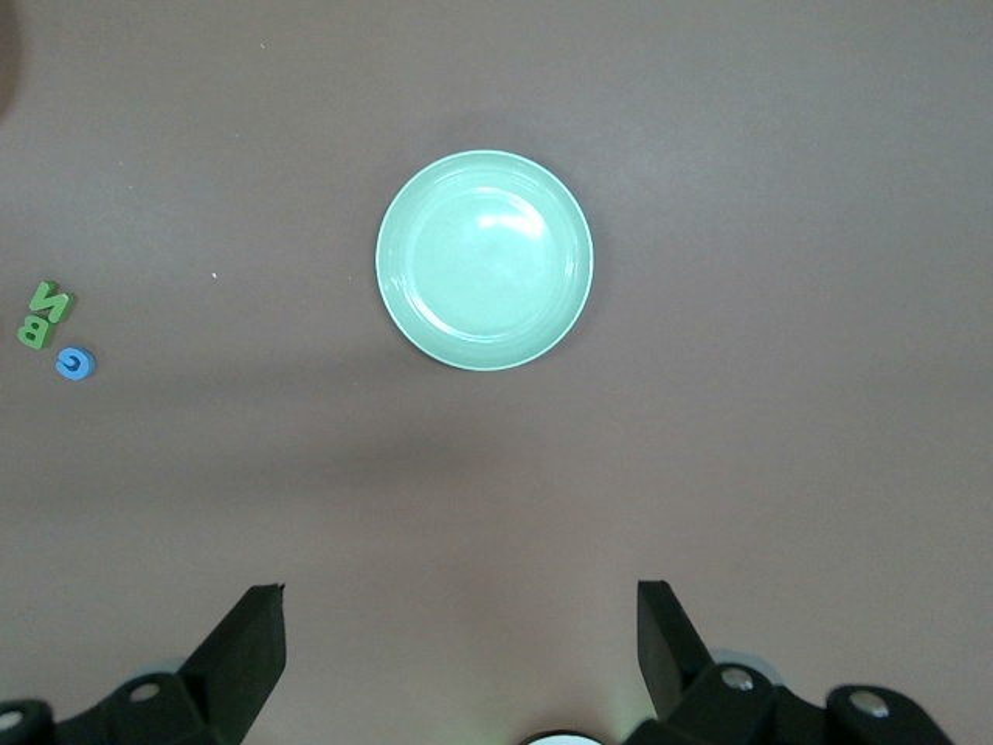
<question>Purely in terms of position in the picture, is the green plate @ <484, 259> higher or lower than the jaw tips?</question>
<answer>higher</answer>
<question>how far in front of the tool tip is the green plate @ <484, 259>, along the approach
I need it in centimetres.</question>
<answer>42.2 centimetres</answer>
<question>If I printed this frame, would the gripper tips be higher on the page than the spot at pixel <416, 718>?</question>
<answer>yes</answer>
